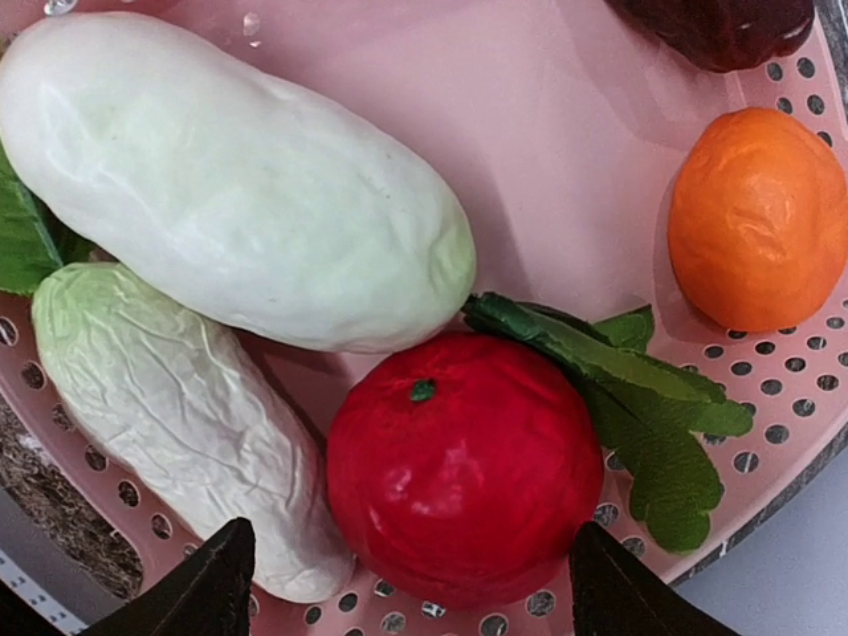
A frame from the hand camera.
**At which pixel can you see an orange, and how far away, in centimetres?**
(755, 219), 10.8 centimetres

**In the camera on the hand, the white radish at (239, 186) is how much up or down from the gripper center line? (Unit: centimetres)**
7.6 centimetres up

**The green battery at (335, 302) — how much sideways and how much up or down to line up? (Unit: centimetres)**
not visible

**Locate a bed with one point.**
can't see any bed

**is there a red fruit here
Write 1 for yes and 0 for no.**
1

